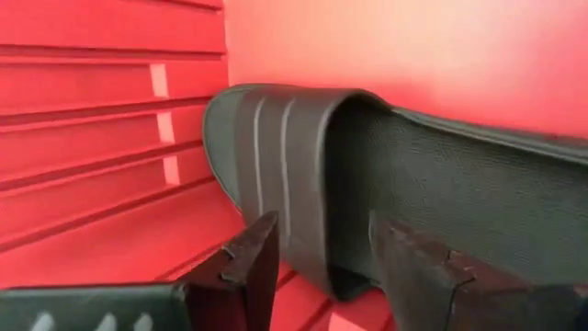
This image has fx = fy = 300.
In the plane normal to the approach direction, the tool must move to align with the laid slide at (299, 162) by 0.9 centimetres left and 1.2 centimetres up.
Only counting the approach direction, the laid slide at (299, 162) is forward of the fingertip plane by 3.2 centimetres.
